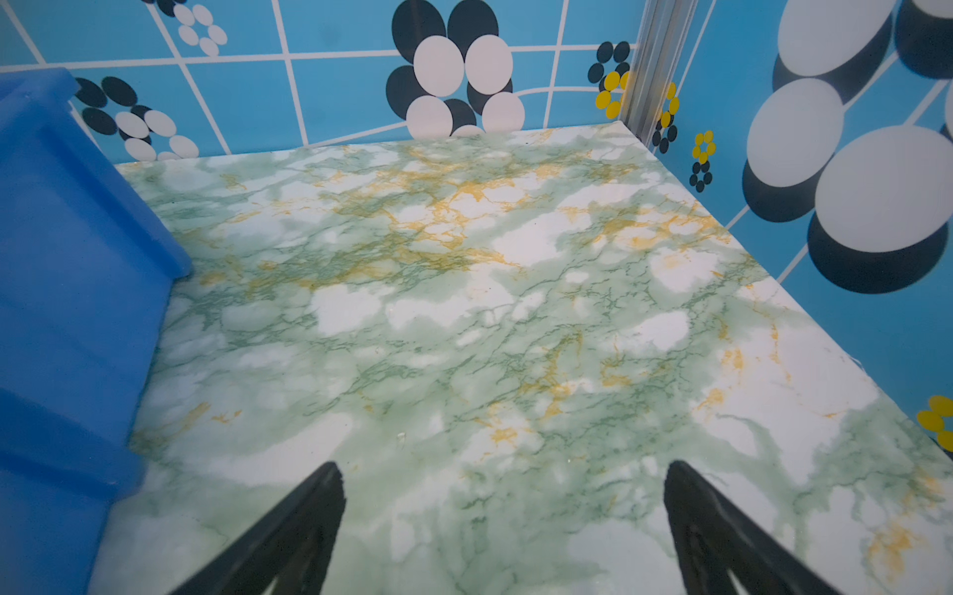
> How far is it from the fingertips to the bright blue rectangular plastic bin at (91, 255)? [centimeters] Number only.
22.7
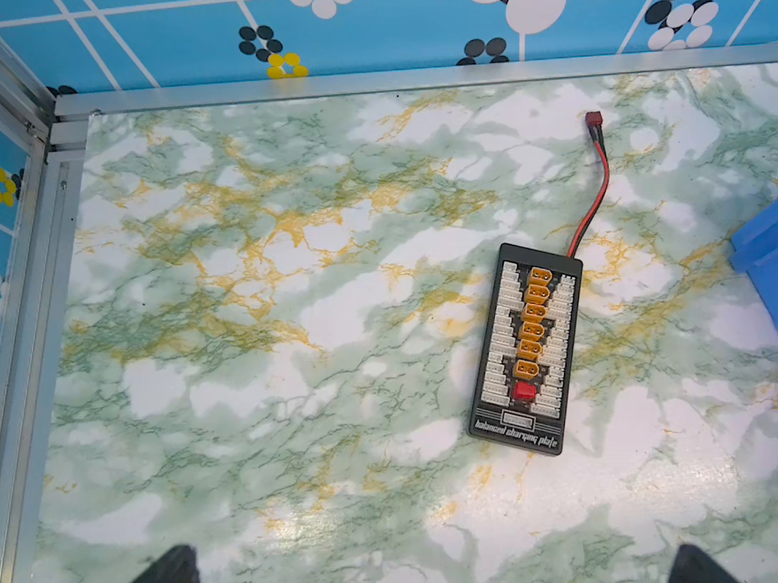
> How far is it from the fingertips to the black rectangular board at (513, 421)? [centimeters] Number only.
25.8
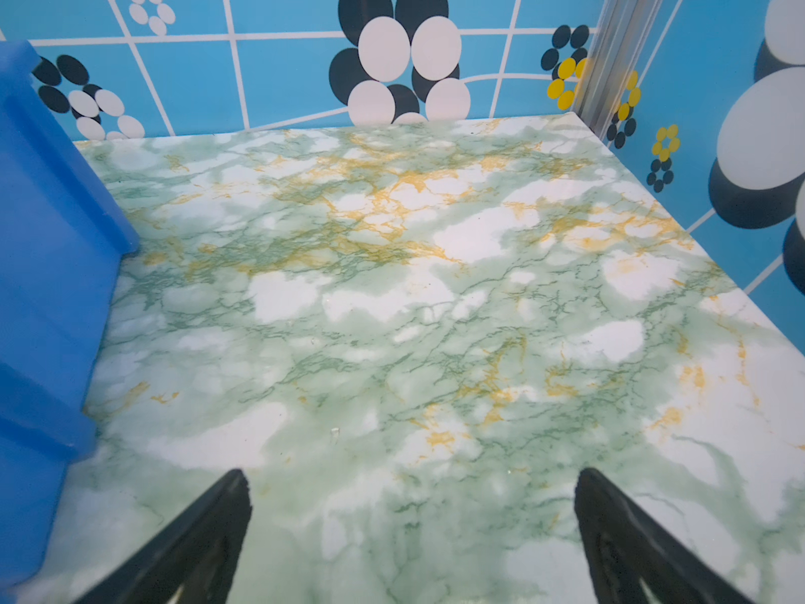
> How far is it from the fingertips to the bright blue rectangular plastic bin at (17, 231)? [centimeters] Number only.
20.2
